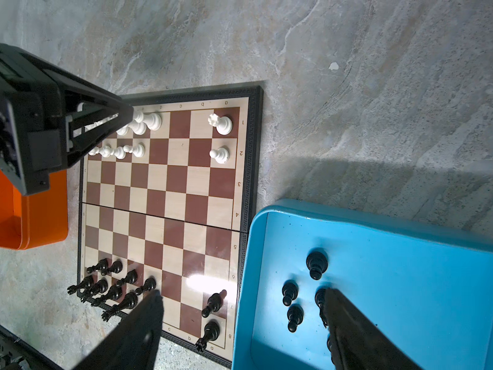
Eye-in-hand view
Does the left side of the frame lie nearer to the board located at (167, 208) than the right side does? yes
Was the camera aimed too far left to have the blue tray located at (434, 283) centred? yes
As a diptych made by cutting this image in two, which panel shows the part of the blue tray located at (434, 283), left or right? right
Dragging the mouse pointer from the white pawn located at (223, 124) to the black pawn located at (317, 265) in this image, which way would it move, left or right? right
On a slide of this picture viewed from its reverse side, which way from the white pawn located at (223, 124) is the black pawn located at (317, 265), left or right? left
